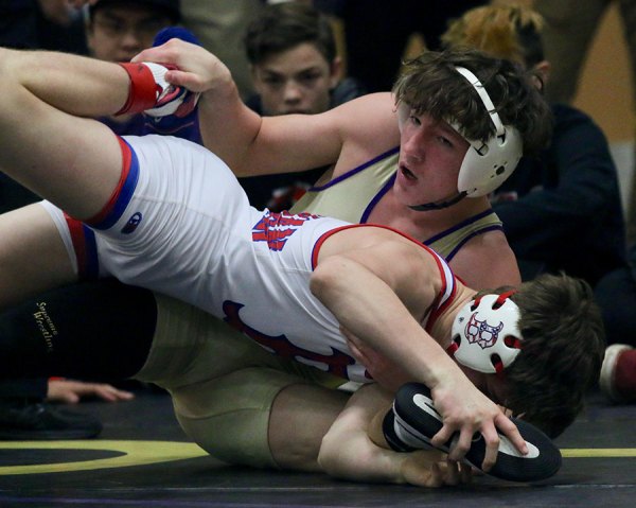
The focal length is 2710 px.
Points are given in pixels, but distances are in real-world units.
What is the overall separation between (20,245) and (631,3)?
234 inches

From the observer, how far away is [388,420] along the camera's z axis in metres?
5.40

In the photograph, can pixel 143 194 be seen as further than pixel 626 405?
No

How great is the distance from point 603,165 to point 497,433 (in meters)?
4.60

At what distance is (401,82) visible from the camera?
639 cm

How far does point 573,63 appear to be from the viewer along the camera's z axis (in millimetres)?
12242

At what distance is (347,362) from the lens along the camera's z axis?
594 cm

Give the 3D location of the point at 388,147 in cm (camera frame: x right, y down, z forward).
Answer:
(17, -26, 668)

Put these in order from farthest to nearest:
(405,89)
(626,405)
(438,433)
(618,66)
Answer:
(618,66) → (626,405) → (405,89) → (438,433)

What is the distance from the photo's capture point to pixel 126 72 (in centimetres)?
572

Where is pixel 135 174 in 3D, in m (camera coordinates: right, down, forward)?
(-0.38, -0.17, 5.66)

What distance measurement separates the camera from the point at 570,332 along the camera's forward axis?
544cm

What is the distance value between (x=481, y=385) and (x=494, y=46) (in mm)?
3865

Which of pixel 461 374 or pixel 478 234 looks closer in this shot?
pixel 461 374

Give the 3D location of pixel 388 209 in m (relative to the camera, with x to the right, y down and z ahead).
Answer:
(0.18, -0.11, 6.74)

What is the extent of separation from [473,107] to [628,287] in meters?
3.43

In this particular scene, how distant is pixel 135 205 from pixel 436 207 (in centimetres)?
111

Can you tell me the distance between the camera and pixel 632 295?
9305 mm

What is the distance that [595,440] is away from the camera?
6.80 metres

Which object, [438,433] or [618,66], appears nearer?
[438,433]

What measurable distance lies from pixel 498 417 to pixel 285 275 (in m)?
0.90

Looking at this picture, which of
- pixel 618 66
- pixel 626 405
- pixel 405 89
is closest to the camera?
pixel 405 89

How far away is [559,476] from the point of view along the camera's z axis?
216 inches
